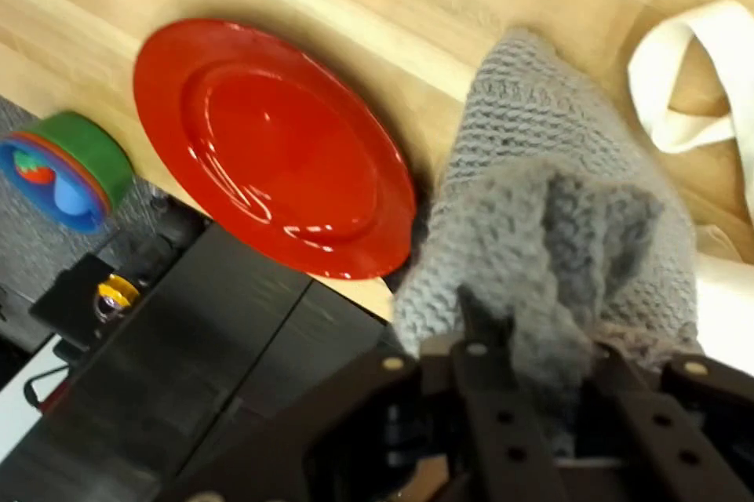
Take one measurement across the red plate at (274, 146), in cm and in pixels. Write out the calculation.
Actual size ≈ 24.1 cm
Opposite edges: (153, 35), (400, 263)
Apparent size = √((400 - 153)² + (263 - 35)²) = 336 px
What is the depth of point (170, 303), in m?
2.293
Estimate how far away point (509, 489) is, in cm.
7.7
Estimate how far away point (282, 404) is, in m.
2.231
